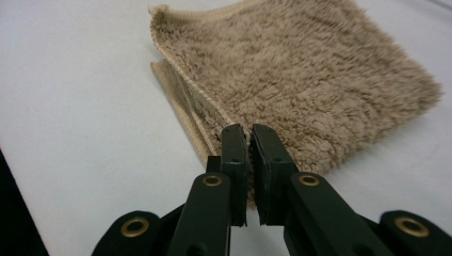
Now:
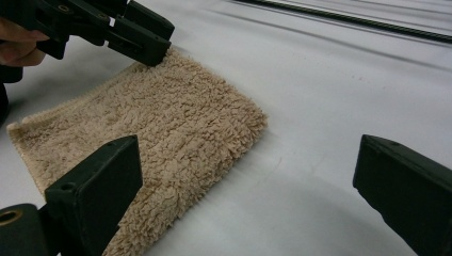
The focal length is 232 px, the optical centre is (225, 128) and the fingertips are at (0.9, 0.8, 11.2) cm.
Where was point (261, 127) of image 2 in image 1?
[432, 105]
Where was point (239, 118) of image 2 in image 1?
[410, 89]
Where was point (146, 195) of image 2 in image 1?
[302, 142]
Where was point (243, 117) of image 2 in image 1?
[415, 88]
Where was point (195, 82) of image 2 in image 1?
[356, 32]
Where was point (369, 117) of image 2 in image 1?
out of view
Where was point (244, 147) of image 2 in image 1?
[406, 119]
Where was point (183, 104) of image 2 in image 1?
[335, 54]
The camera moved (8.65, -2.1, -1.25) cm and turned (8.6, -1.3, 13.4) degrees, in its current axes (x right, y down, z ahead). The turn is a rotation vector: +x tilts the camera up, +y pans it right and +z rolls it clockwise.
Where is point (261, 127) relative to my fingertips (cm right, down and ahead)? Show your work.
In image 1: (432, 105)
Lens distortion: small
Corrected for the turn = (432, 105) rotated by (-8.6, 1.3, -13.4) degrees = (430, 91)
Shift in x = 430 − 261 = 169 px
Pixels from centre = 430 − 225 = 205 px
Depth = (focal length × move right − pixels from centre × move ahead) ÷ shift = (232 × 8.65 − 205 × (-1.25)) ÷ 169 = (2006.8 − (-256.25)) ÷ 169 = 2263.05 ÷ 169 = 13.4 cm
Right of the camera = (x − centre x) × depth ÷ focal length = (261 − 225) × 13.4 ÷ 232 = 2.1 cm
Down from the camera = (y − centre y) × depth ÷ focal length = (127 − 128) × 13.4 ÷ 232 = -0.1 cm
From the fingertips = (right, down, depth) − fingertips = (2.1, -0.1, 13.4) − (0.9, 0.8, 11.2) = (1.2, -0.9, 2.2) cm
If I closed now, would that point be between the fingertips? no
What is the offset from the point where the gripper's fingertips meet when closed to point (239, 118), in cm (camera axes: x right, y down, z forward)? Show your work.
In image 1: (410, 89)
Lens distortion: small
Corrected for the turn = (410, 89) rotated by (-8.6, 1.3, -13.4) degrees = (403, 82)
Shift in x = 403 − 239 = 164 px
Pixels from centre = 403 − 225 = 178 px
Depth = (focal length × move right − pixels from centre × move ahead) ÷ shift = (232 × 8.65 − 178 × (-1.25)) ÷ 164 = (2006.8 − (-222.5)) ÷ 164 = 2229.3 ÷ 164 = 13.6 cm
Right of the camera = (x − centre x) × depth ÷ focal length = (239 − 225) × 13.6 ÷ 232 = 0.8 cm
Down from the camera = (y − centre y) × depth ÷ focal length = (118 − 128) × 13.6 ÷ 232 = -0.6 cm
From the fingertips = (right, down, depth) − fingertips = (0.8, -0.6, 13.6) − (0.9, 0.8, 11.2) = (-0.1, -1.4, 2.4) cm
If I closed now, would that point be between the fingertips? no
